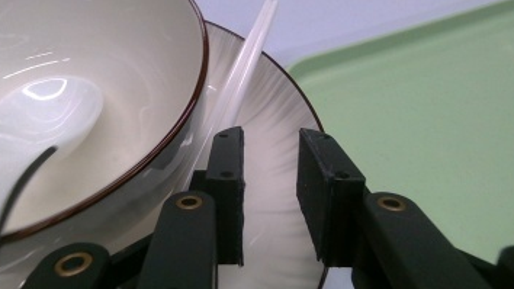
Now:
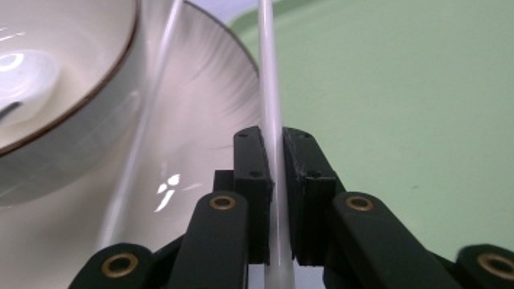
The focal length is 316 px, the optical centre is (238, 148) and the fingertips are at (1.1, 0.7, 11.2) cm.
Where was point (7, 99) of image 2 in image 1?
[44, 134]
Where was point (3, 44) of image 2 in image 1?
[45, 69]
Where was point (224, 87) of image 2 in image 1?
[279, 141]
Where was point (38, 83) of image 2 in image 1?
[79, 115]
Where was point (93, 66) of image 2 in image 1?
[142, 103]
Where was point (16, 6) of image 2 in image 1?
[66, 31]
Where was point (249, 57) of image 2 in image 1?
[310, 108]
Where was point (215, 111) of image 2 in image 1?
[265, 167]
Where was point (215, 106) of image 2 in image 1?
[266, 162]
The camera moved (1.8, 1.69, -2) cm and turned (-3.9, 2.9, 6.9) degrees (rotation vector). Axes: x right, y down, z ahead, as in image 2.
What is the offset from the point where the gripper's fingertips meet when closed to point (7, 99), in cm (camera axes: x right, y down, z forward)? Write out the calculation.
Match in image 1: (44, 134)
Lens distortion: small
With the camera's turn undone = (44, 134) rotated by (3.9, -2.9, -6.9) degrees = (19, 137)
Parallax in y = 137 - 99 = 38 px
Pixels from centre = 137 - 148 = -11 px
Depth = (focal length · move down - pixels from centre · move ahead) / parallax = (316 · 1.69 - (-11) · (-2)) / 38 = (534.04 - 22) / 38 = 512.04 / 38 = 13.5 cm
Right of the camera = (x - centre x) · depth / focal length = (7 - 238) · 13.5 / 316 = -9.9 cm
Down from the camera = (y - centre y) · depth / focal length = (99 - 148) · 13.5 / 316 = -2.1 cm
From the fingertips = (right, down, depth) - fingertips = (-9.9, -2.1, 13.5) - (1.1, 0.7, 11.2) = (-11.0, -2.8, 2.3) cm
Is that point where the fingertips would close? no
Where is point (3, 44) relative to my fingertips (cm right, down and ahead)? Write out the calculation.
Match in image 1: (45, 69)
Lens distortion: small
With the camera's turn undone = (45, 69) rotated by (3.9, -2.9, -6.9) degrees = (9, 69)
Parallax in y = 69 - 44 = 25 px
Pixels from centre = 69 - 148 = -79 px
Depth = (focal length · move down - pixels from centre · move ahead) / parallax = (316 · 1.69 - (-79) · (-2)) / 25 = (534.04 - 158) / 25 = 376.04 / 25 = 15.0 cm
Right of the camera ≈ -11.3 cm
Down from the camera ≈ -5.0 cm
From the fingertips = (right, down, depth) - fingertips = (-11.3, -5.0, 15.0) - (1.1, 0.7, 11.2) = (-12.4, -5.7, 3.8) cm
Is that point where the fingertips would close? no
